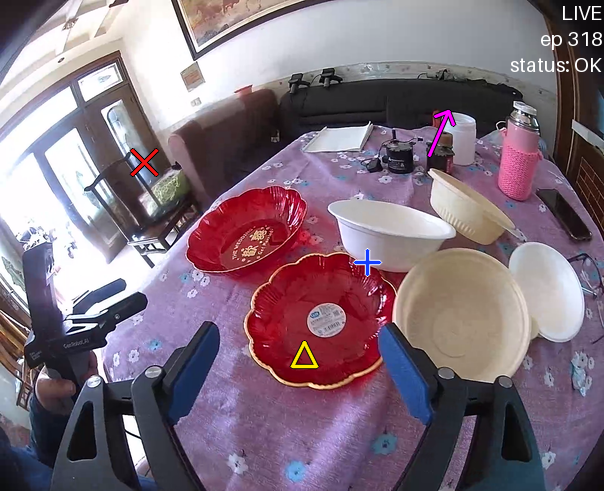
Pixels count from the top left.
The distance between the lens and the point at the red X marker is 252.9 cm.
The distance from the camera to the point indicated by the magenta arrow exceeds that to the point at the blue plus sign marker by 70.6 cm.
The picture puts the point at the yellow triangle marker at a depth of 23.1 cm.
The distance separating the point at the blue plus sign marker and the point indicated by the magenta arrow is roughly 140.2 cm.
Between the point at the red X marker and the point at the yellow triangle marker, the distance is 349.3 cm.
